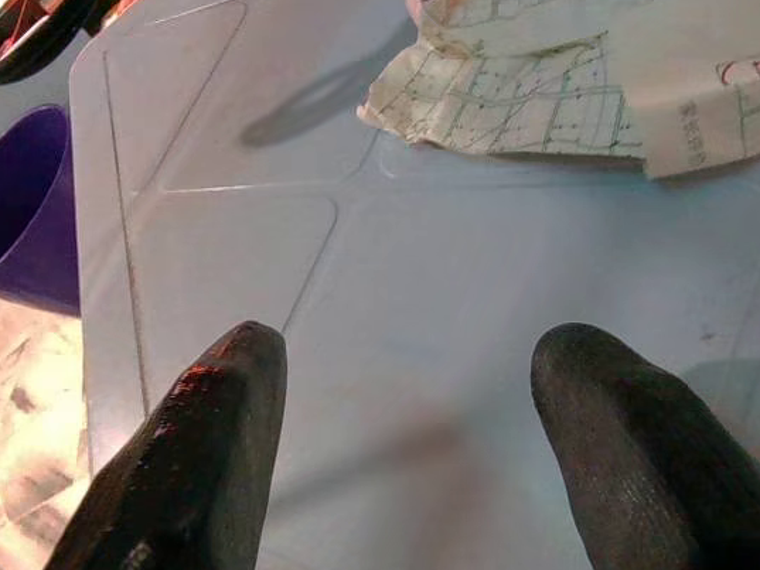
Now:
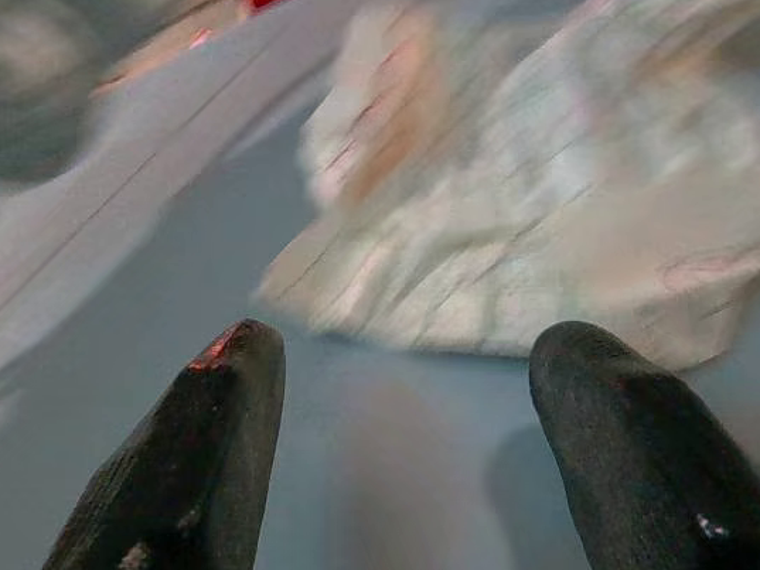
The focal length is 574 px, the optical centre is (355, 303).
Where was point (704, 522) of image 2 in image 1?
on the gripper
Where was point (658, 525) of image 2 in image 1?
on the gripper
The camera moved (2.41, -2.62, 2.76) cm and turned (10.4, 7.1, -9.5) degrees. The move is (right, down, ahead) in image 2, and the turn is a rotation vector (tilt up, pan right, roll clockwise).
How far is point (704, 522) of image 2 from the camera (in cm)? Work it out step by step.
In image 1: it moves with the camera, so can't triangulate
Depth ~ 5.8 cm
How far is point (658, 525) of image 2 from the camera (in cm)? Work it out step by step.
In image 1: it moves with the camera, so can't triangulate
Depth ~ 6.2 cm
